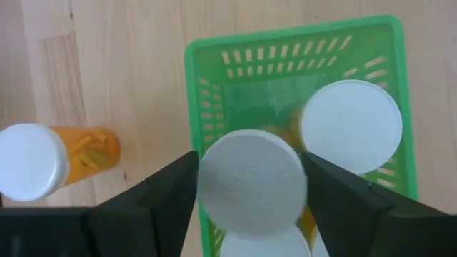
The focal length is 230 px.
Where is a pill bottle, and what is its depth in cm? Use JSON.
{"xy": [251, 178], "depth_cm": 8.8}
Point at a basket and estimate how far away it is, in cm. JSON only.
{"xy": [214, 64], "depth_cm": 14.4}
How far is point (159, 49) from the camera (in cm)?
18.9
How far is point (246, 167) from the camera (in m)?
0.09
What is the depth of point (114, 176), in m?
0.20
